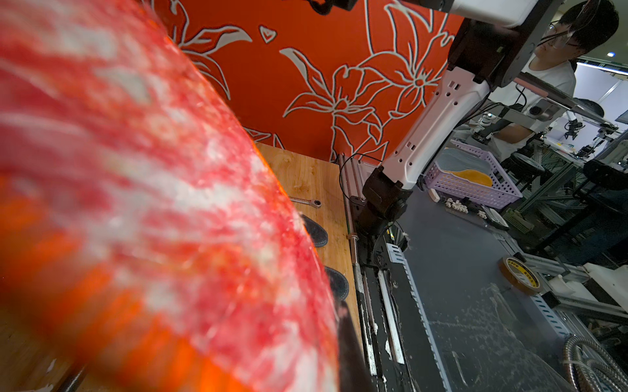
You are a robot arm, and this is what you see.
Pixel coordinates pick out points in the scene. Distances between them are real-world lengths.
(1) Find the distance between pixel <368, 20> and pixel <379, 44>.
Solution: ~60 millimeters
(2) Of pixel <466, 51> and pixel <434, 43>, is the latter farther from the camera? True or false?
Solution: True
(3) Find the distance between pixel <565, 325> and pixel <509, 277>.
Solution: ~126 millimeters
(4) How far off is pixel <368, 20> from whoever took this picture?
Solution: ~547 millimeters
(5) Tell me how far into the scene pixel <510, 249> sits, measured from the camera.
Solution: ~657 millimeters
(6) Please report the distance between the lens and pixel <509, 277>.
Solution: ~547 millimeters
(7) Depth to pixel <379, 44>, please.
Solution: ~574 millimeters
